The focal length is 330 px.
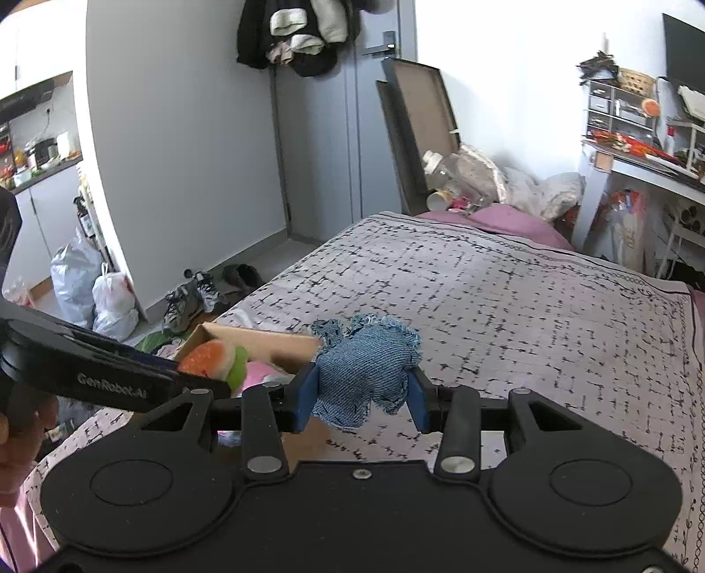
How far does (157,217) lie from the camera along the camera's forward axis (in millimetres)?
1157

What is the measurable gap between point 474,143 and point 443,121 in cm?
13.9

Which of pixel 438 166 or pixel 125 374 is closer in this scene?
pixel 125 374

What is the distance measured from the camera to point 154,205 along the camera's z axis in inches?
44.35

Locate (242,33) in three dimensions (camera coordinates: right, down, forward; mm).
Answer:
(-508, -1086, 1009)

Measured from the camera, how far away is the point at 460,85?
0.982m

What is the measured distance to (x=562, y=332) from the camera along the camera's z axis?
1.329ft

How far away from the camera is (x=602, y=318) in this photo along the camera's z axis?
415 mm

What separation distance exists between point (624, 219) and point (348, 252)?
834 millimetres

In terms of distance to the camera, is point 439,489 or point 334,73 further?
point 334,73

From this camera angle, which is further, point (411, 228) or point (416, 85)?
point (416, 85)

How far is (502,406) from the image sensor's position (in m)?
0.084

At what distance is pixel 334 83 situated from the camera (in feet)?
4.055

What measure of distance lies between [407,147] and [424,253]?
1.308ft

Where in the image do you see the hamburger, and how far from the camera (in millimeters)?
(212, 359), 195 millimeters

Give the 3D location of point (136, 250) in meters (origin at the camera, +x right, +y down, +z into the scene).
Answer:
(-0.927, -0.163, 1.115)

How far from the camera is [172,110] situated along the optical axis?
40.63 inches

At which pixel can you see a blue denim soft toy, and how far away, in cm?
(366, 366), 13.2 cm

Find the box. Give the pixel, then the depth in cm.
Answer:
[265,342], 32.8 cm

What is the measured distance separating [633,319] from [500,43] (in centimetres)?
97.2
